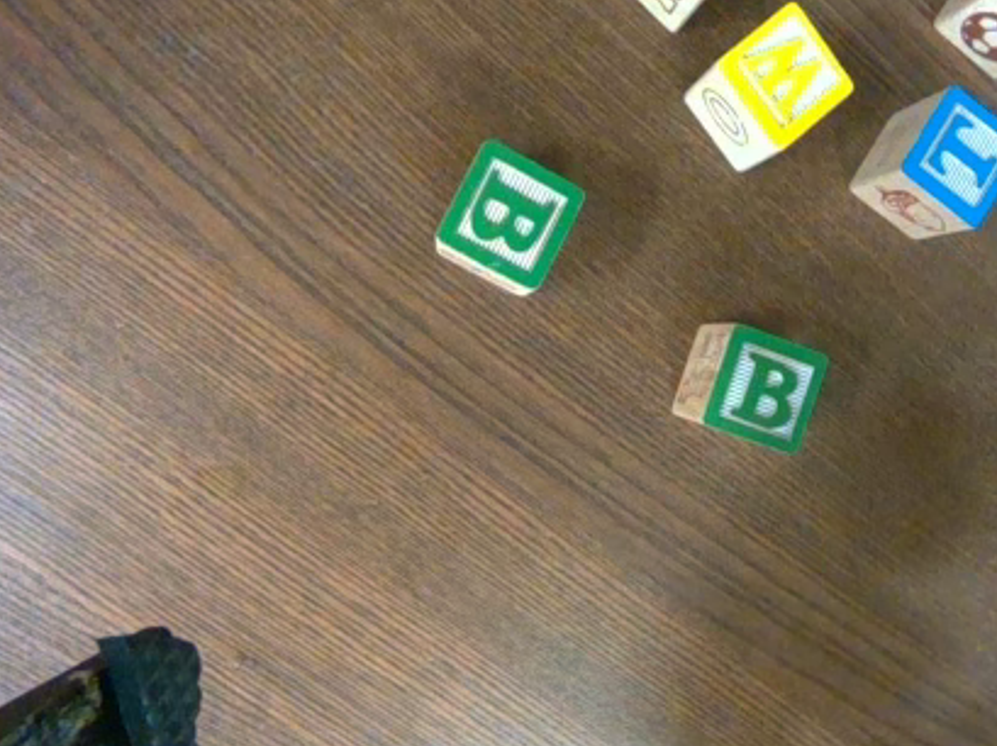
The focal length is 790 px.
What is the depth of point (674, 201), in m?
0.245
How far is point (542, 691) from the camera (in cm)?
24.7
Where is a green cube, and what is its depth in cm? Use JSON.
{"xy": [515, 208], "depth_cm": 20.6}
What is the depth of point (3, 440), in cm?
21.6
